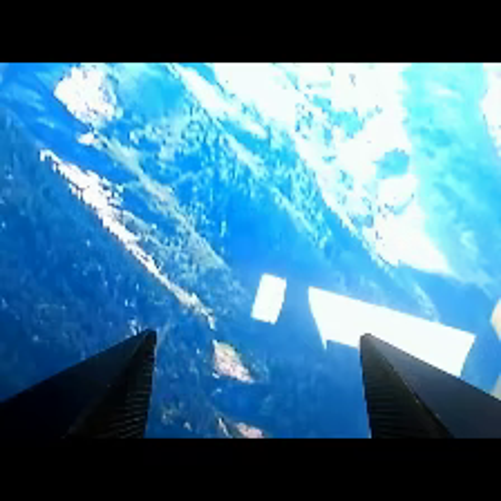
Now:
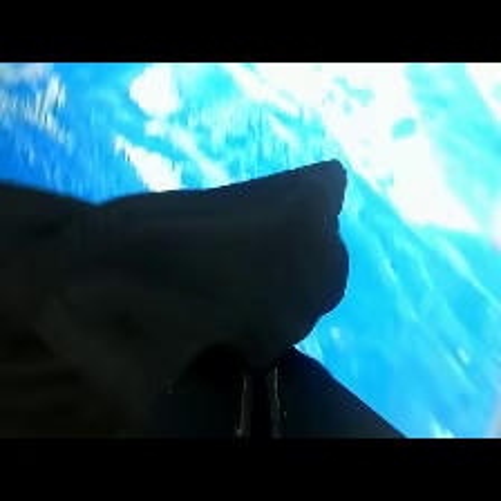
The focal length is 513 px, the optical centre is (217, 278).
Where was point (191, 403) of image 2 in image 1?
on the gripper
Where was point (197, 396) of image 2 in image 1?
on the gripper
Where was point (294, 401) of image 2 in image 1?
on the gripper
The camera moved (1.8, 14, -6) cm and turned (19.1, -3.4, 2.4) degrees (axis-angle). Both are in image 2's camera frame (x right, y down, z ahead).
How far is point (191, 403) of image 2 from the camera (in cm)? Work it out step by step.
In image 1: it moves with the camera, so can't triangulate
Depth: about 11.7 cm
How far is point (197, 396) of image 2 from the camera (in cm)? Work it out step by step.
In image 1: it moves with the camera, so can't triangulate
Depth: about 12.1 cm
